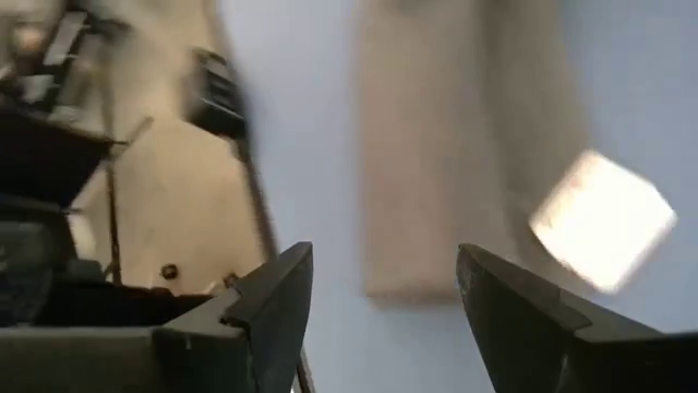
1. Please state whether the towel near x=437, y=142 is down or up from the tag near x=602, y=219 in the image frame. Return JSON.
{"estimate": "up"}
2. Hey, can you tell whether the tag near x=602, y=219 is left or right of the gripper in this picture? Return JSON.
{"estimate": "right"}
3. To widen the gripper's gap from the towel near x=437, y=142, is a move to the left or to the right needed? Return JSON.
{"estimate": "left"}
